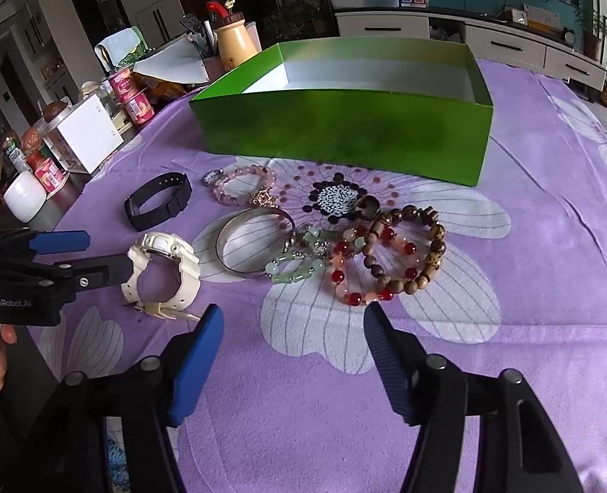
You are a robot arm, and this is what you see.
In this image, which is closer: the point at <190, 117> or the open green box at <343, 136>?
The open green box at <343, 136>
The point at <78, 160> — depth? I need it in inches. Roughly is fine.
14 in
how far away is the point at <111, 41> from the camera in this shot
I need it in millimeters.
409 mm
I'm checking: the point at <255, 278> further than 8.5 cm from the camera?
Yes
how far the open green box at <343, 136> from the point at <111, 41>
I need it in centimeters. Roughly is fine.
66 cm
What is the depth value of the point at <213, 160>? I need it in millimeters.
288 mm
